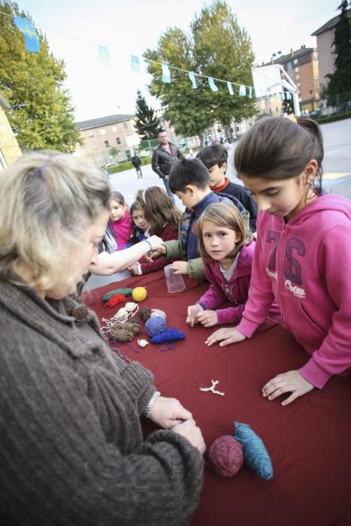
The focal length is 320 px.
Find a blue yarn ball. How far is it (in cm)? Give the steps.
Position in the image: (253, 451)
Opposite edges: (237, 421), (269, 479)
Size in the image = sqrt((269 - 237)^2 + (479 - 421)^2) = 66 px
Physical size: about 13.7 cm
Distance from the camera = focal length * physical size / size in the image = 320 * 13.7 / 66 = 66.4 cm
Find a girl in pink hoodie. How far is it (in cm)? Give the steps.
Position in the image: (224, 266)
Opposite edges: (221, 323), (225, 204)
Size in the image = sqrt((225 - 221)^2 + (323 - 204)^2) = 119 px
Physical size: about 42.0 cm
Distance from the camera = focal length * physical size / size in the image = 320 * 42.0 / 119 = 112.9 cm
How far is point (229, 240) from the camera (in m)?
1.134
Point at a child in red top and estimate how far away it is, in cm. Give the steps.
Position in the image: (158, 226)
Opposite edges: (149, 272), (164, 190)
Size in the image = sqrt((164 - 149)^2 + (272 - 190)^2) = 83 px
Physical size: about 45.4 cm
Distance from the camera = focal length * physical size / size in the image = 320 * 45.4 / 83 = 175.0 cm
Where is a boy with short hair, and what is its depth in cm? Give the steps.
Position in the image: (195, 205)
Opposite edges: (186, 273), (198, 160)
Size in the image = sqrt((198 - 186)^2 + (273 - 160)^2) = 114 px
Physical size: about 50.7 cm
Distance from the camera = focal length * physical size / size in the image = 320 * 50.7 / 114 = 142.3 cm
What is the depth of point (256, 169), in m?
0.787
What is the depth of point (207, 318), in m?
1.059
